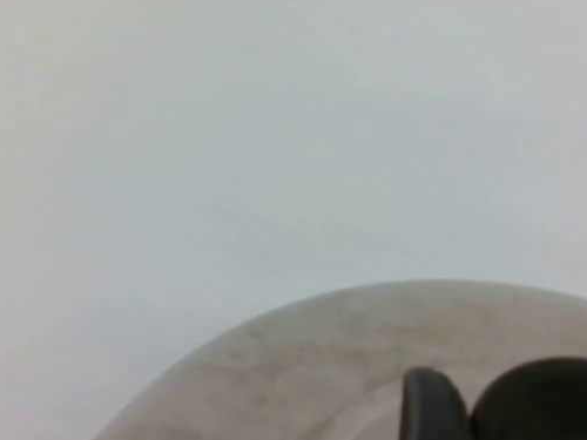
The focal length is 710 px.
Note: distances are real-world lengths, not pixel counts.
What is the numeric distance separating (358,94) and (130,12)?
144 mm

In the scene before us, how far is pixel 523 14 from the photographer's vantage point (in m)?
0.34

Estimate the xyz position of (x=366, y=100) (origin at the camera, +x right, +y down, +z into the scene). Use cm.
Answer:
(3.9, -6.4, 38.3)

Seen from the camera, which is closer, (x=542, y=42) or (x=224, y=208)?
(x=542, y=42)

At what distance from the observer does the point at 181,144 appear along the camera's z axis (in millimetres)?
435

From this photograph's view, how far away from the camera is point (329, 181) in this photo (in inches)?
15.95

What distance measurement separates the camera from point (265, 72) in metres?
0.40

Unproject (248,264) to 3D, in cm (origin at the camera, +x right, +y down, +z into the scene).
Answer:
(-2.8, 2.8, 44.4)

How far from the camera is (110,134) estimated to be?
1.488 feet

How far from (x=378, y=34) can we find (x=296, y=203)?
106mm

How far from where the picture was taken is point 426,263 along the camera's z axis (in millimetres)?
402

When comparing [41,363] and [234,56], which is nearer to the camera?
[234,56]

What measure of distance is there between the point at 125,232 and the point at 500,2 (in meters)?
0.27

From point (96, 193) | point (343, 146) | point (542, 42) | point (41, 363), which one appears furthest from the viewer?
point (41, 363)

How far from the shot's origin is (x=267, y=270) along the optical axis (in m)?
0.44

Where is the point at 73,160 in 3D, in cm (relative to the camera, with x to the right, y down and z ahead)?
(-14.7, -4.0, 47.4)

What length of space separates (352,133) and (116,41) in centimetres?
15.4

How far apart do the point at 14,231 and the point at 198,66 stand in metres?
0.21

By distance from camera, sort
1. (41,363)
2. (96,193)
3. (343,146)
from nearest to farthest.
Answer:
(343,146) < (96,193) < (41,363)

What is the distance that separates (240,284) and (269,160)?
3.45 inches

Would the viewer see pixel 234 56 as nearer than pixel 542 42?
No

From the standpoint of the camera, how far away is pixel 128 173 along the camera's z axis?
1.505 feet

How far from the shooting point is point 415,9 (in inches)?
14.14
